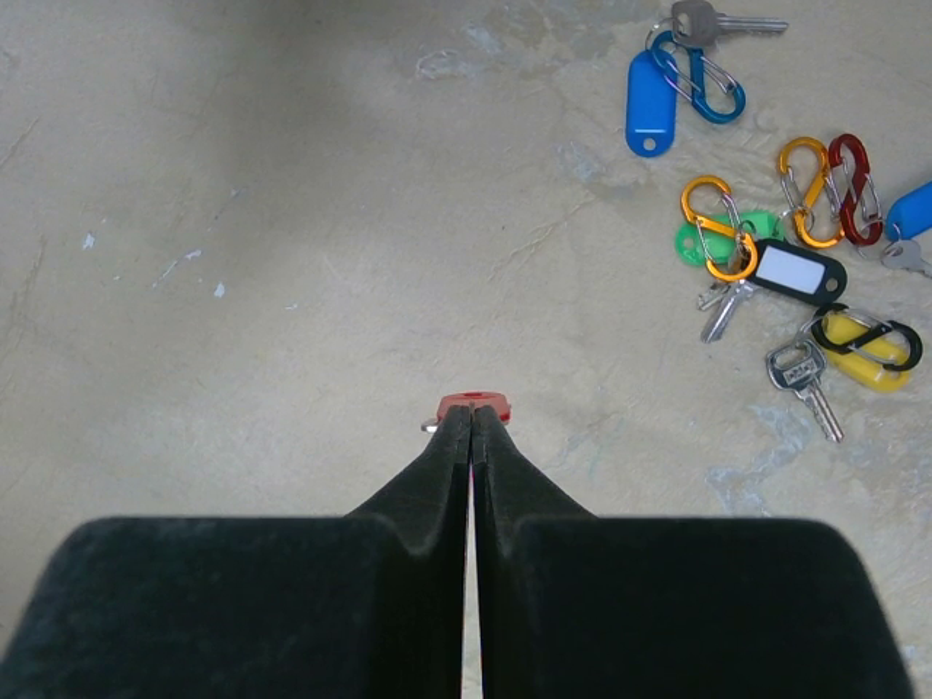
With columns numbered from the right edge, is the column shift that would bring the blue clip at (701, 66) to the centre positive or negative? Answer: positive
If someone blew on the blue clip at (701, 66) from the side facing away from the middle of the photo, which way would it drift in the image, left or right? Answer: left
